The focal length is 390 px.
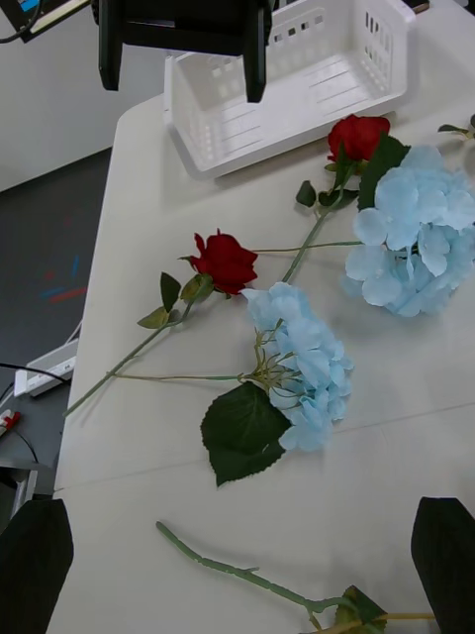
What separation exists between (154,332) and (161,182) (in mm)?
338

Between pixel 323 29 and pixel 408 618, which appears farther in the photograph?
pixel 323 29

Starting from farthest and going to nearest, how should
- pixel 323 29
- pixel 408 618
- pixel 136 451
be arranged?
pixel 323 29, pixel 136 451, pixel 408 618

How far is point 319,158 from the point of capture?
0.60m

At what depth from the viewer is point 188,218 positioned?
2.064ft

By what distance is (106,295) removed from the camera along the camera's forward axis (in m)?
0.60

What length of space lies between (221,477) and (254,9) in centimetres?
39.0

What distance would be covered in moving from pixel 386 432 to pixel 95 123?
260.4 cm

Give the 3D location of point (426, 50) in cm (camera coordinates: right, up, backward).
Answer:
(33.1, 45.9, -65.8)

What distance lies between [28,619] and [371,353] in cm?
36.9

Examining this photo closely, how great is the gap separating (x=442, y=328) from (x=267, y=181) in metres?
0.35

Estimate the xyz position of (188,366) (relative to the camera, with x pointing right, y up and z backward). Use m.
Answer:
(-0.053, -0.058, -0.472)

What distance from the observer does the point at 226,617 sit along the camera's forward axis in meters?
0.32

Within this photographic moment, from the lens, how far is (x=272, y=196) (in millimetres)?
588

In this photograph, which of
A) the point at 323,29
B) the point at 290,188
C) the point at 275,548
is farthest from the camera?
the point at 323,29

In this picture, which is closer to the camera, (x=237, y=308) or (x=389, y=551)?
(x=389, y=551)

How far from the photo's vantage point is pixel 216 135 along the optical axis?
0.72 m

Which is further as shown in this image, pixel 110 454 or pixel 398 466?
pixel 110 454

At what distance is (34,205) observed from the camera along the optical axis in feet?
8.10

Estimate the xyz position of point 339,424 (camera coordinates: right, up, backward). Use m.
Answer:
(0.103, -0.102, -0.373)

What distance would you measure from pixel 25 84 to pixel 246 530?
2.62 m

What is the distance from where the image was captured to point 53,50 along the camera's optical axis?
203.8cm

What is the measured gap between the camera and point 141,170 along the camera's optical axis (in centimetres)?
76.6
